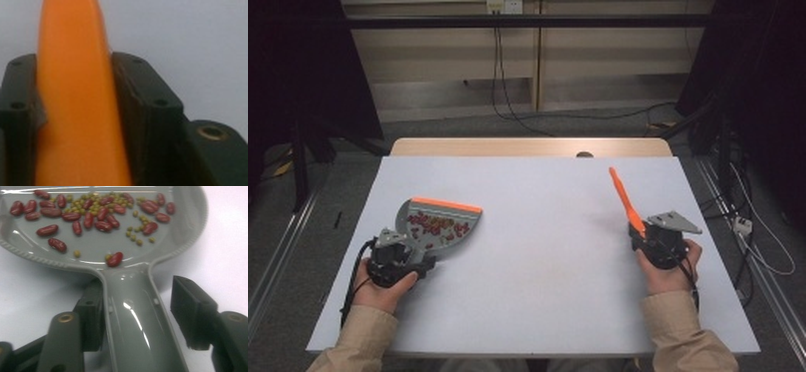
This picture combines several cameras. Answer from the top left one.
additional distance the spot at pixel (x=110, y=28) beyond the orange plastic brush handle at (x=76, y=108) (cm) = 12
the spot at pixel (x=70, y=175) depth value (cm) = 8
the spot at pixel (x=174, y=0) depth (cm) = 23
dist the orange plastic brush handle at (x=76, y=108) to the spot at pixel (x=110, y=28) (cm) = 13
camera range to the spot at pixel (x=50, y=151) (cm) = 8
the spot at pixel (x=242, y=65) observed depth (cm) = 21
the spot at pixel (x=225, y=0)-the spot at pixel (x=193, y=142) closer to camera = spot at pixel (x=193, y=142)
